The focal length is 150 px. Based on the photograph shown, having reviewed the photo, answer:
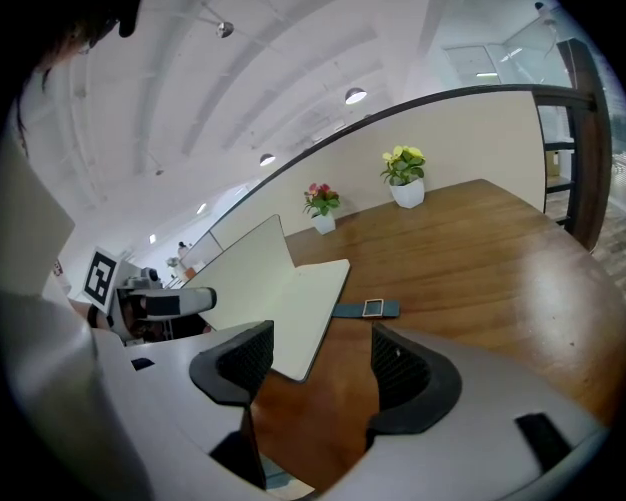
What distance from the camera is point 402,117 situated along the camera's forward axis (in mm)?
288

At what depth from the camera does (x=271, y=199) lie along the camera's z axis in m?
0.64

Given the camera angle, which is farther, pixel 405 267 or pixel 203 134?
pixel 203 134

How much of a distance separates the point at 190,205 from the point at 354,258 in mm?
4735

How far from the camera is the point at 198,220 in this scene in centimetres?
412.2

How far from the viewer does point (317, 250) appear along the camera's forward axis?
1.342 feet

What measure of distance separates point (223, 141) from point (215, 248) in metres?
4.01

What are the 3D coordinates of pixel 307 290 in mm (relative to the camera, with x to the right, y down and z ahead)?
(-10, 70, 260)

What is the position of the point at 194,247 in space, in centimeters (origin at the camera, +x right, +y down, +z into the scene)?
(-123.8, -2.9, 136.2)

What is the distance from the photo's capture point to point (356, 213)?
19.85 inches

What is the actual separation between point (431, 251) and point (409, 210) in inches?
7.27

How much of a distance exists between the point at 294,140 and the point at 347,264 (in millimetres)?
5771

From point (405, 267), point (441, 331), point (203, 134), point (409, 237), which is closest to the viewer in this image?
point (441, 331)

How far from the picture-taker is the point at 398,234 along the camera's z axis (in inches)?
10.92

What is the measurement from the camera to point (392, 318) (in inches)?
5.91

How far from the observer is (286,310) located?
24.4 centimetres

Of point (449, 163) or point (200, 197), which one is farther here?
point (200, 197)

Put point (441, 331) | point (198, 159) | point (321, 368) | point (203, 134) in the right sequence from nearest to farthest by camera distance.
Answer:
point (441, 331)
point (321, 368)
point (203, 134)
point (198, 159)

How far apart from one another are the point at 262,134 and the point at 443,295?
17.789 feet

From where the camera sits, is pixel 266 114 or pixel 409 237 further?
pixel 266 114

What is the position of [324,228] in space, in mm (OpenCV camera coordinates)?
(36, -70, 473)

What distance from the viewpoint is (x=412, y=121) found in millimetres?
283

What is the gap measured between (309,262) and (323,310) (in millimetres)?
180
